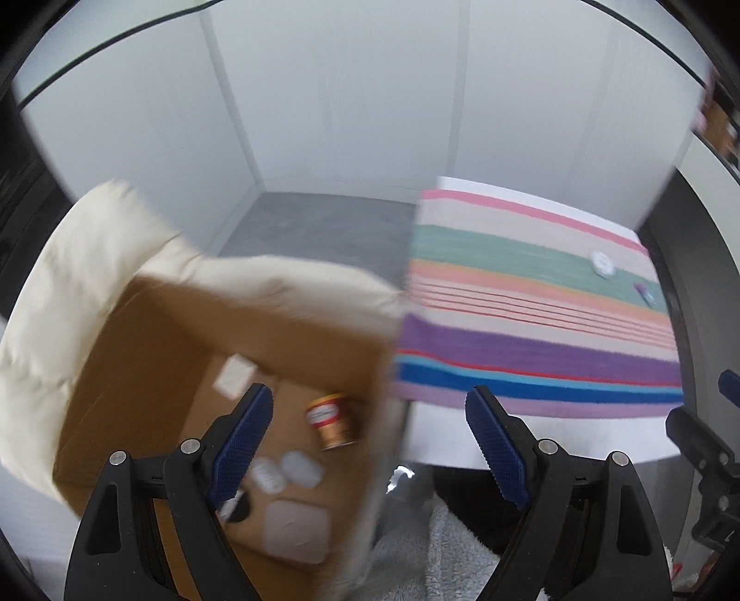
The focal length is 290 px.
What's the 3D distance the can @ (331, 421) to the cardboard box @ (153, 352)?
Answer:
roughly 9.6 inches
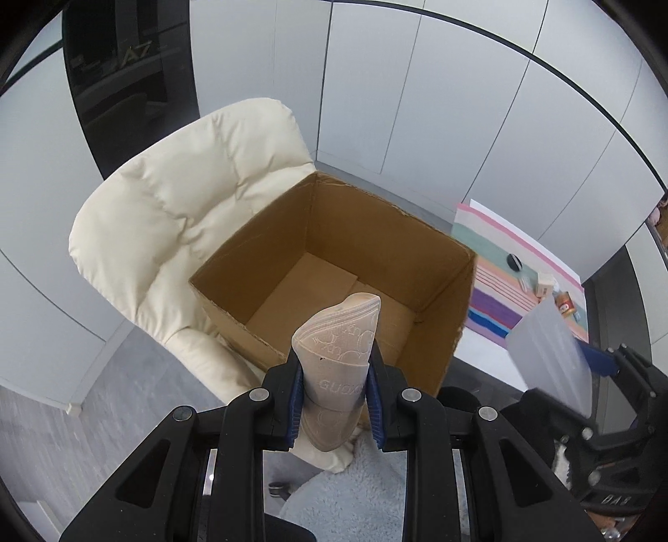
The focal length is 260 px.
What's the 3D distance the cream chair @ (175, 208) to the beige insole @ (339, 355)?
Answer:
roughly 16.0 inches
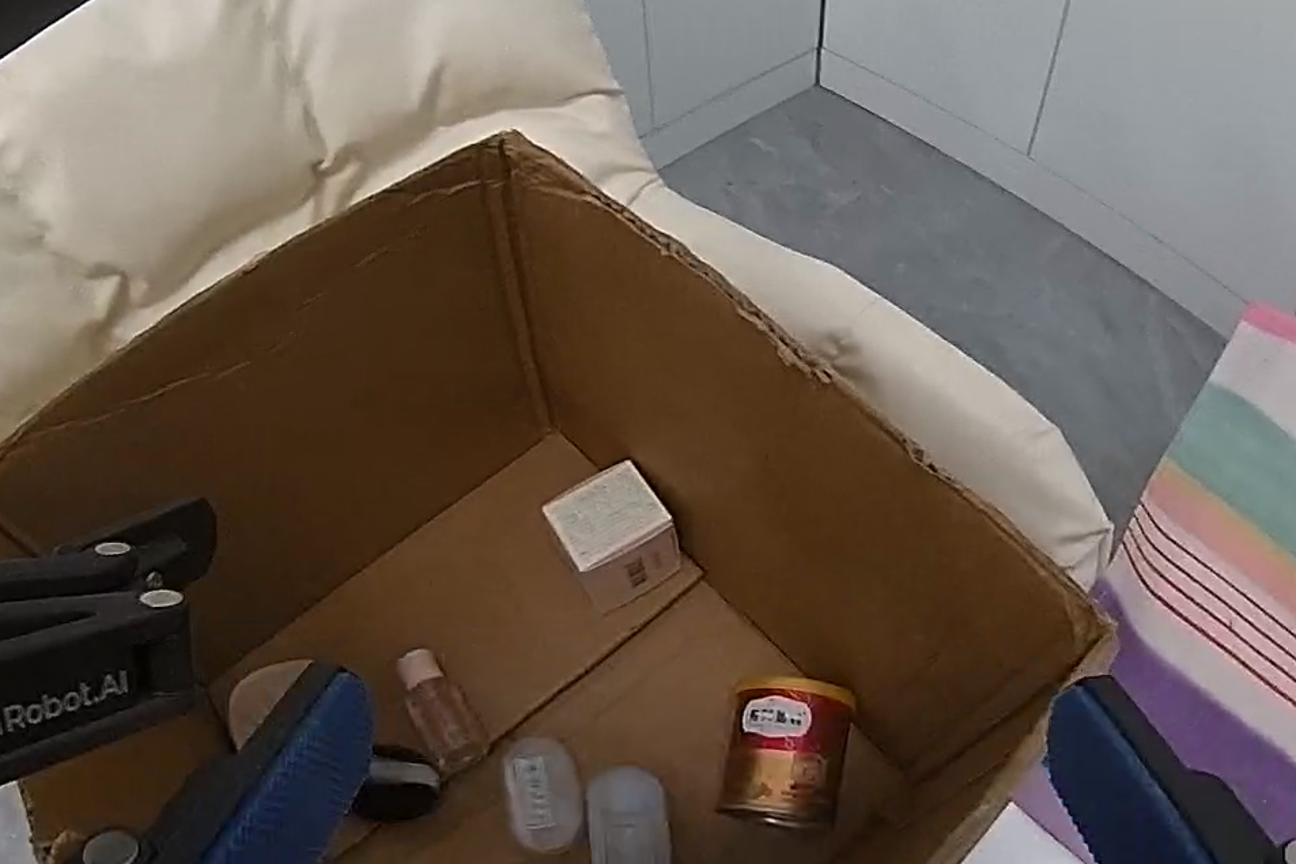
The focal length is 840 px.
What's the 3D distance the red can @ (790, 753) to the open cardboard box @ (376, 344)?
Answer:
roughly 9.9 inches
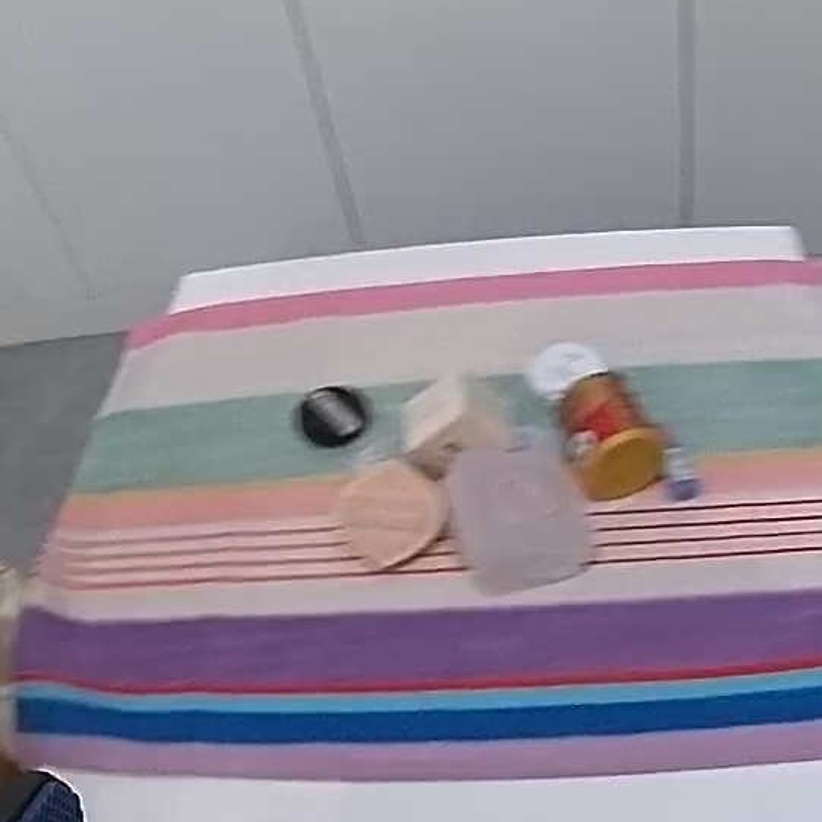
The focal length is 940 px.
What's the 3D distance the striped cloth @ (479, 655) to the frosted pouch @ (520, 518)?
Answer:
roughly 3.4 inches
